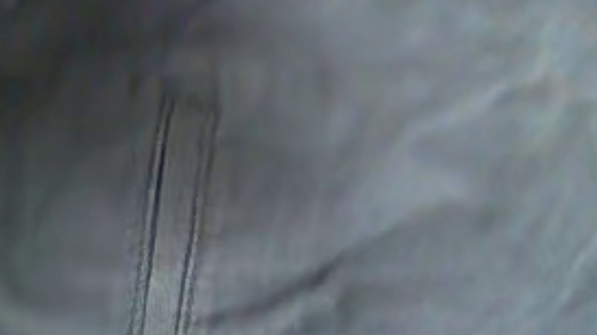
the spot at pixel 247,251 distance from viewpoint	0.20 meters
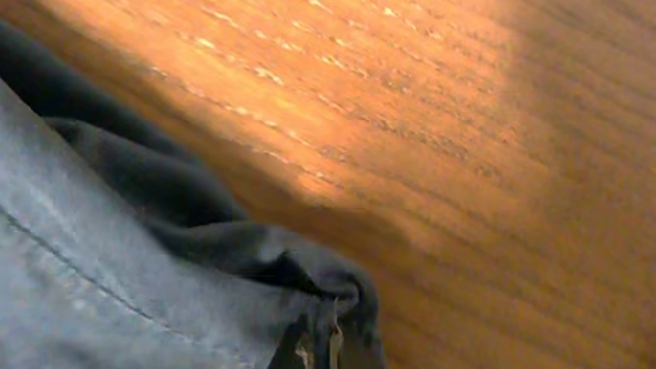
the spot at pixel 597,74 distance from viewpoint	0.12 meters
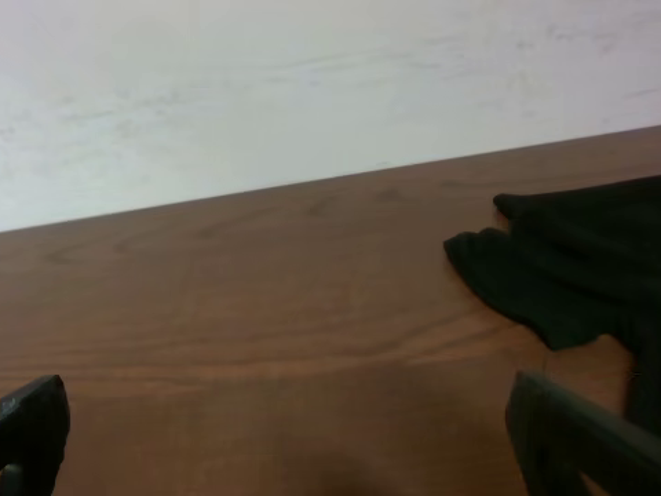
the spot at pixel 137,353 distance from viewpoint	0.36 meters
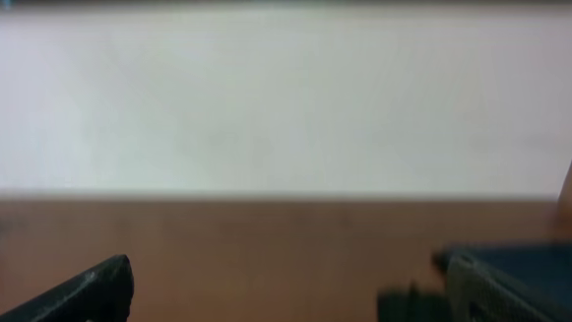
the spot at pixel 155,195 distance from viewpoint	0.67 meters
